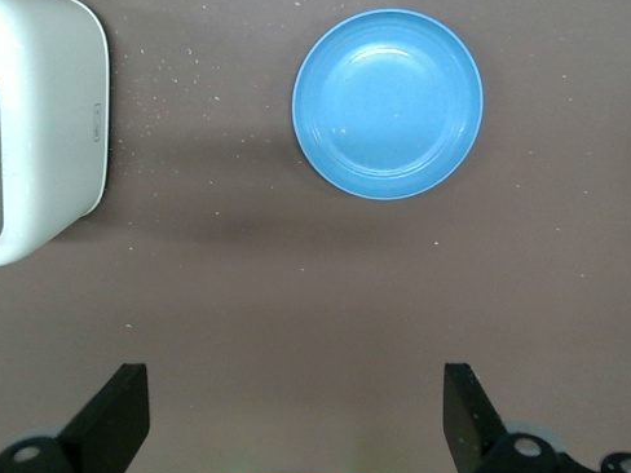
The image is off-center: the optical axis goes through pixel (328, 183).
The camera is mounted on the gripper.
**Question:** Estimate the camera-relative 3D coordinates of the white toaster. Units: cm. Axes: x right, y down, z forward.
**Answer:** (-22.5, -10.6, 36.2)

